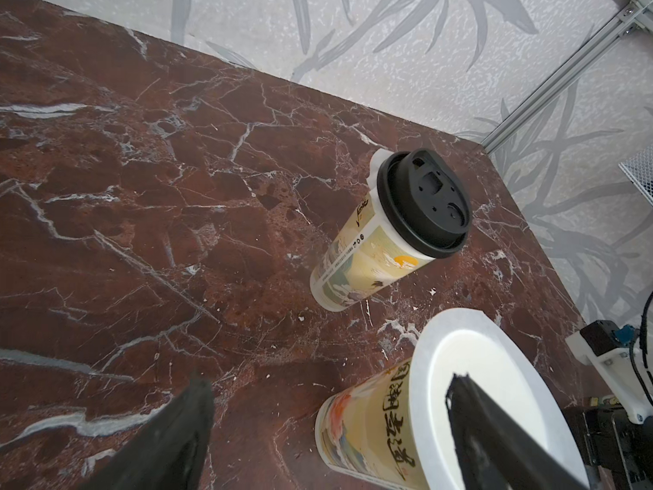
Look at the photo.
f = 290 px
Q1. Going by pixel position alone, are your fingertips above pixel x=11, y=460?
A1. yes

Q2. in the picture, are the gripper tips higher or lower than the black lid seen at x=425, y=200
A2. lower

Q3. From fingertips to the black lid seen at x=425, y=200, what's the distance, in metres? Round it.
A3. about 0.15 m

